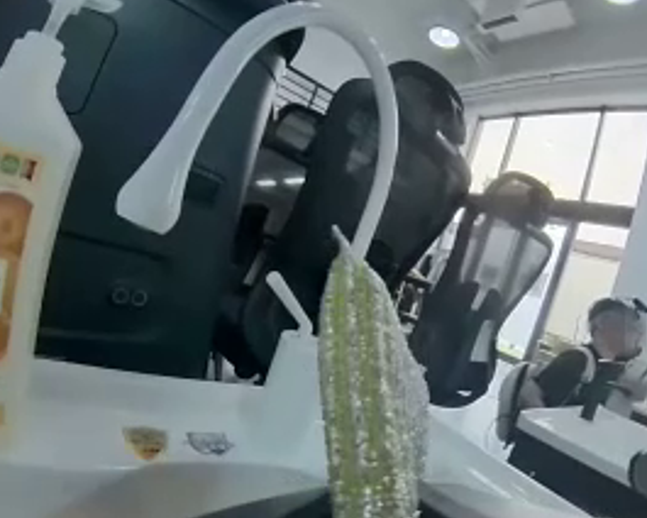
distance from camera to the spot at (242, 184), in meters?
about 0.589 meters

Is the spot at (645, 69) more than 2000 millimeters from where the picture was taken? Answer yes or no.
yes

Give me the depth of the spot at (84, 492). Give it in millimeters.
about 190 millimeters

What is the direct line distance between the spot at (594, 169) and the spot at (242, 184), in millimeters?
about 5749 millimeters

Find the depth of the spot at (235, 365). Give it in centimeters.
about 76.3 centimeters

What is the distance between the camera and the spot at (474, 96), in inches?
about 235.1 inches

